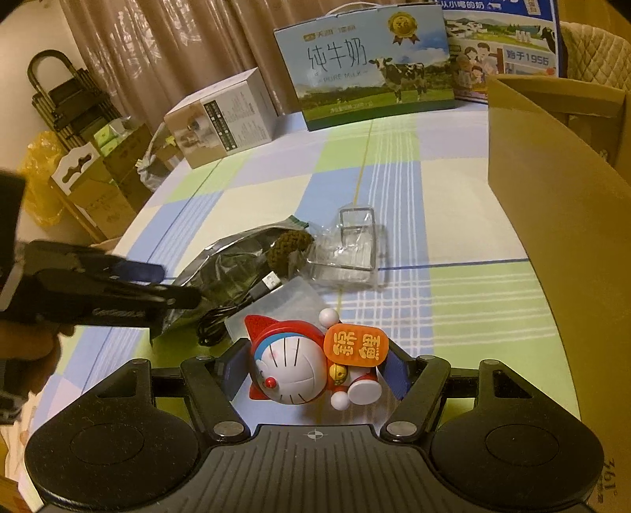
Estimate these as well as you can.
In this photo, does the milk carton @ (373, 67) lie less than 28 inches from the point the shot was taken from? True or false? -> True.
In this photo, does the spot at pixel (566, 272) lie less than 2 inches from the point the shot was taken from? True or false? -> False.
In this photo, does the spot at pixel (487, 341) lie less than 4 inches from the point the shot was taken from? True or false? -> False.
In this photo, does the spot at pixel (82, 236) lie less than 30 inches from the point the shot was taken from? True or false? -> False.
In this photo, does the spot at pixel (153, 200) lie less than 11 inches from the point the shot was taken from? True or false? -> False.
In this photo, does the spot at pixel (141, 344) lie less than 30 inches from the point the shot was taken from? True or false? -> True.
